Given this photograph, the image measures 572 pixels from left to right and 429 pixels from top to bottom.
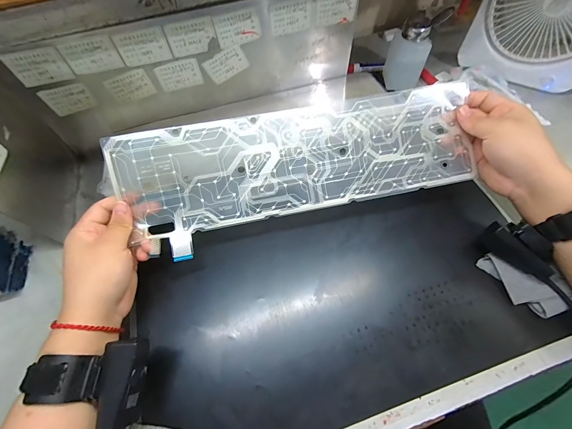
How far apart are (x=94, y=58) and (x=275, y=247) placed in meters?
0.330

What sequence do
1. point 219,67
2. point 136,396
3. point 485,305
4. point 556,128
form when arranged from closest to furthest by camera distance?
point 136,396 < point 485,305 < point 219,67 < point 556,128

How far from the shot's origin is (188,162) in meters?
0.312

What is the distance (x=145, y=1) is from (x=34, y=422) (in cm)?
35.0

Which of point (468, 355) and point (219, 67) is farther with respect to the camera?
point (219, 67)

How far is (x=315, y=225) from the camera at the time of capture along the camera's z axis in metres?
0.352

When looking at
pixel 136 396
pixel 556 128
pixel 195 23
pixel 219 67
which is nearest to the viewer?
pixel 136 396

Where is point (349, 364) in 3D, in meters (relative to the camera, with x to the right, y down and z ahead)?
(0.067, 0.158, 0.285)

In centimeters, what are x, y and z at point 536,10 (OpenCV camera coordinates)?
(37.2, -30.3, 40.1)

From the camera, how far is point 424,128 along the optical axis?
0.340m

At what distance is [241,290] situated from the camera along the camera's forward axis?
0.325 m

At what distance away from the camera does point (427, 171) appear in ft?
1.105

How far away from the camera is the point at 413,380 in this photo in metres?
0.271

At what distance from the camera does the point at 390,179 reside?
1.091 feet

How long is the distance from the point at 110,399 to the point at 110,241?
5.57 inches

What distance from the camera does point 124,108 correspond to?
0.405 metres

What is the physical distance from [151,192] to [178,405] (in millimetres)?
228

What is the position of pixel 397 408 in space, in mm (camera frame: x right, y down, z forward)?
(109, 190, 265)

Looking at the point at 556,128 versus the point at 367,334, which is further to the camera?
the point at 556,128

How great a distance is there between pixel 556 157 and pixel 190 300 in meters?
0.426

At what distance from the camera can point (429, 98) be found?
1.081ft

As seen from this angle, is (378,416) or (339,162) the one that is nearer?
(378,416)

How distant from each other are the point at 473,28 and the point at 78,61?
607mm
